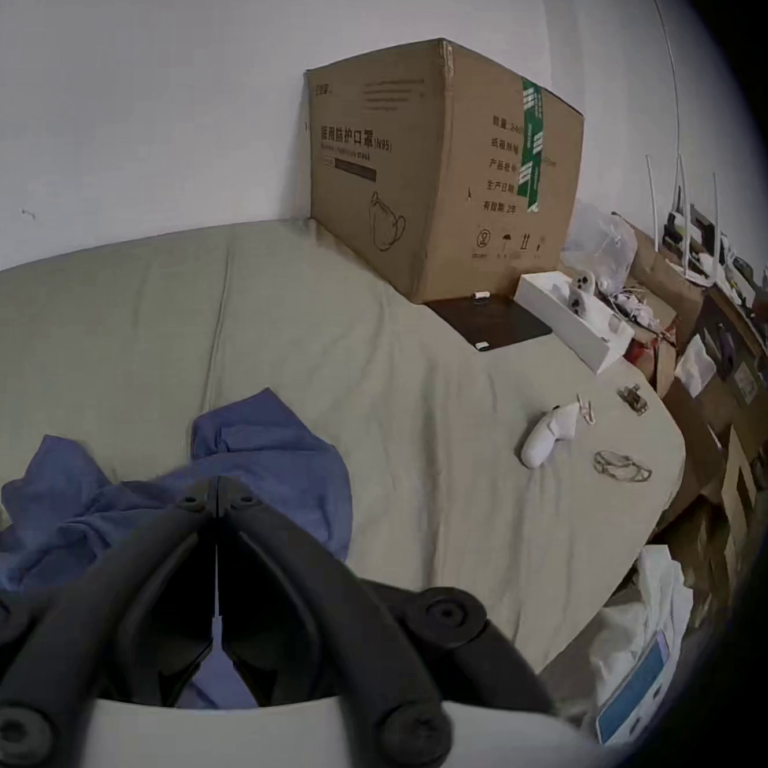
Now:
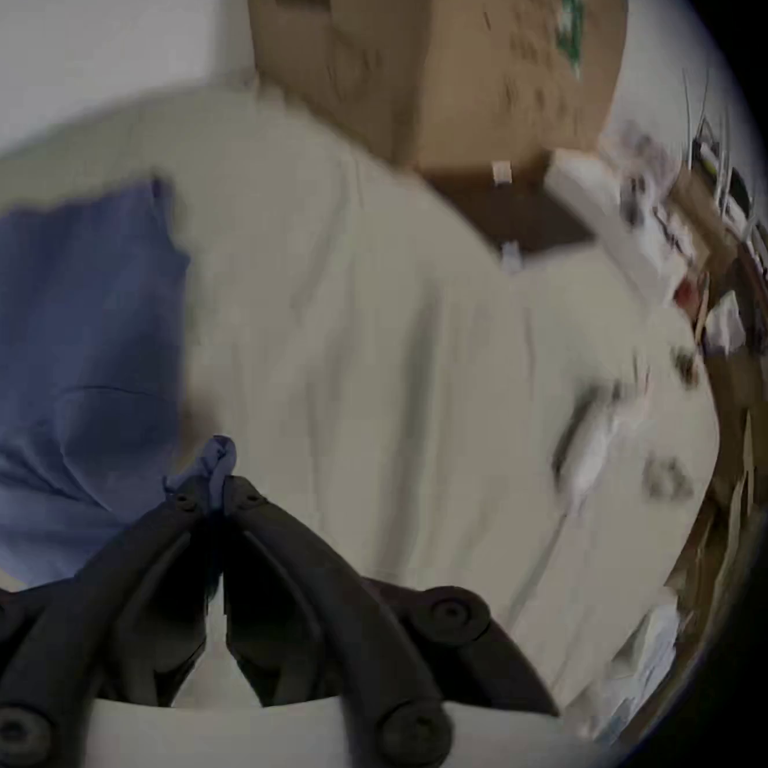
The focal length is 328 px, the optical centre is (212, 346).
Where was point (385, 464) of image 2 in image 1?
[415, 434]
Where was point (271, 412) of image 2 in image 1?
[358, 412]
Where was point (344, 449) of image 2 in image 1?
[395, 427]
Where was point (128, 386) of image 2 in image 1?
[286, 397]
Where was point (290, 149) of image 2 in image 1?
[348, 286]
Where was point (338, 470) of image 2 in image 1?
[394, 436]
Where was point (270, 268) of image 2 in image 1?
[348, 350]
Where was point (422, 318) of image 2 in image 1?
[426, 375]
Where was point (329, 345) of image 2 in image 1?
[381, 385]
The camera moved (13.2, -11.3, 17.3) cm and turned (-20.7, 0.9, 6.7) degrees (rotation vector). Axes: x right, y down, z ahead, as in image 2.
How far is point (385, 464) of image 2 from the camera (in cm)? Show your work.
Match in image 1: (415, 434)
Lens distortion: too large to triangulate
Depth ≈ 16.1 cm
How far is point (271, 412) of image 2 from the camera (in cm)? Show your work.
Match in image 1: (358, 412)
Lens distortion: too large to triangulate
Depth ≈ 18.9 cm
